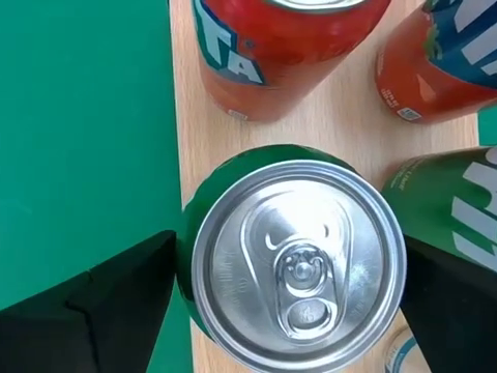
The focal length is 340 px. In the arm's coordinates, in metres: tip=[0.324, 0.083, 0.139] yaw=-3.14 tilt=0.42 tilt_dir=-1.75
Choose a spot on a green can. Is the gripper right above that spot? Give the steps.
Green can: pixel (294, 257)
Where the gripper would land: (284, 245)
Offset right in the picture: about -0.002 m
Offset up in the picture: about 0.001 m
Picture right, in the arm's axes = (cos(yaw), sin(yaw)) = (cos(-3.14), sin(-3.14)) = (-1.000, -0.002)
Picture up, in the arm's axes = (-sin(yaw), cos(yaw)) = (0.002, -1.000)
Move = offset right * picture right + offset up * picture up = -0.002 * (-1.000, -0.002) + 0.001 * (0.002, -1.000) = (0.002, -0.001) m
Target = tip + move = (0.324, 0.083) + (0.002, -0.001) = (0.326, 0.082) m
Distance to move = sqrt(0.002^2 + (-0.001)^2) = 0.002 m
Lined up (within 0.02 m)? 0.002 < 0.02, so yes
